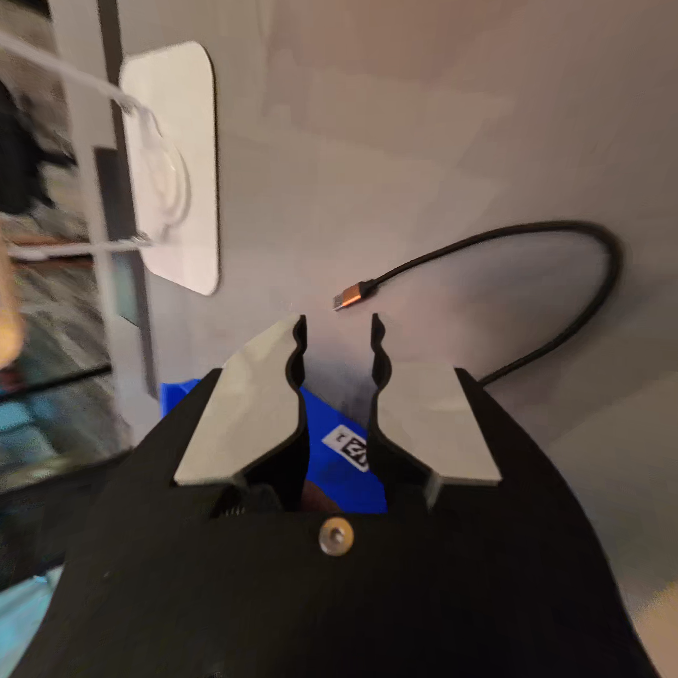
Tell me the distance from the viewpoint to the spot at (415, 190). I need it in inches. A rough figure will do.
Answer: Around 7 inches
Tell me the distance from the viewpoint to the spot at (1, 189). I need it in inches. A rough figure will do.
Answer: Around 48 inches
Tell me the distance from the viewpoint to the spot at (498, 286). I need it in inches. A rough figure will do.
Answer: Around 7 inches
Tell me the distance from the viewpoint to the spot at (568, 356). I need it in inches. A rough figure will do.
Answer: Around 6 inches
